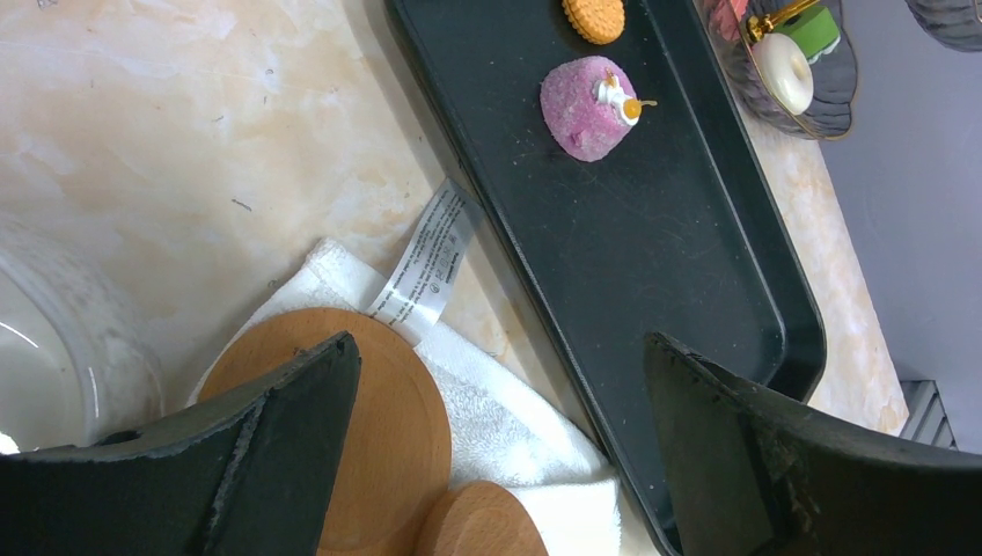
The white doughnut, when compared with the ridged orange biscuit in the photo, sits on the right.
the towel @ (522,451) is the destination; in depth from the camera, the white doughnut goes closer
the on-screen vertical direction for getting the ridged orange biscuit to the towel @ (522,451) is down
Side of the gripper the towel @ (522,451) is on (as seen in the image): right
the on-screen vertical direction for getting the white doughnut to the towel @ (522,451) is down
